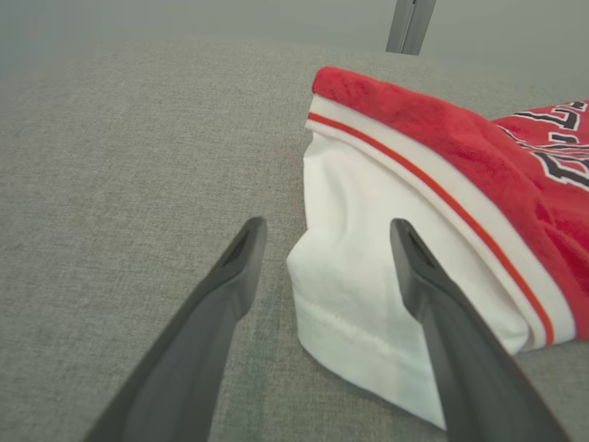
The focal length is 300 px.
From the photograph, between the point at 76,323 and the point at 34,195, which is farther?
the point at 34,195

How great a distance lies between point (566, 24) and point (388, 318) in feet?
2.549

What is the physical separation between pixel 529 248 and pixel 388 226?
56 millimetres

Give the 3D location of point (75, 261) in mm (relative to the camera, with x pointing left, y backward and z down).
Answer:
(103, -148, 19)

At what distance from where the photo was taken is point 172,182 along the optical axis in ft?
0.583

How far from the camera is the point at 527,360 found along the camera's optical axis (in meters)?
0.120

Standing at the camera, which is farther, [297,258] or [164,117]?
[164,117]

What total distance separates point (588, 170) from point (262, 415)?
18.5 centimetres

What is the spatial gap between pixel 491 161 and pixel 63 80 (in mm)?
326

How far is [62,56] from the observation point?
0.291 meters

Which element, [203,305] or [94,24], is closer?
[203,305]

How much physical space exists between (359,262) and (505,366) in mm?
69

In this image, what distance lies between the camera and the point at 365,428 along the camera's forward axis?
11.0 cm

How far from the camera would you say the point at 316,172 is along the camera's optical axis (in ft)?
0.499

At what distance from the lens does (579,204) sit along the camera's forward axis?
0.126 m

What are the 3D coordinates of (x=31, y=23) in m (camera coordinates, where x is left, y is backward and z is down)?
(0.547, -0.619, -0.411)

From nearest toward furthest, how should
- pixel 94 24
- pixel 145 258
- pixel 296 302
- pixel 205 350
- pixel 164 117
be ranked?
1. pixel 205 350
2. pixel 296 302
3. pixel 145 258
4. pixel 164 117
5. pixel 94 24

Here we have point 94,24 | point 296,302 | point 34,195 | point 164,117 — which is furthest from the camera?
point 94,24

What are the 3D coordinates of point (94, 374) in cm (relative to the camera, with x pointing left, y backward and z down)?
(7.7, -12.1, 5.9)

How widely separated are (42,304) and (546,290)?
0.685 ft

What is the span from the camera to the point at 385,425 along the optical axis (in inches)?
4.33

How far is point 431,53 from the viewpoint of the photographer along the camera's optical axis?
1.960 feet

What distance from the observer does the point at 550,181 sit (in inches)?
5.11
